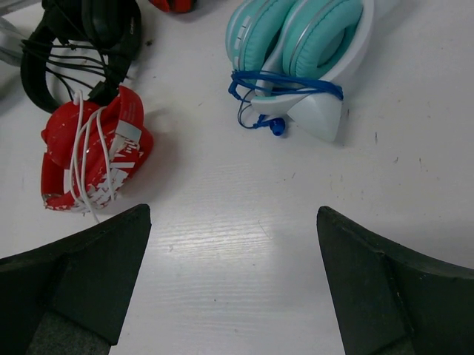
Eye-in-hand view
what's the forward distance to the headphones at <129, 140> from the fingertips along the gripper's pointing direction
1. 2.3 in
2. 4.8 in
2. 4.8 in
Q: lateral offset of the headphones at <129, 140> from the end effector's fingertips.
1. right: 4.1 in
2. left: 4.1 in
2. left: 4.1 in
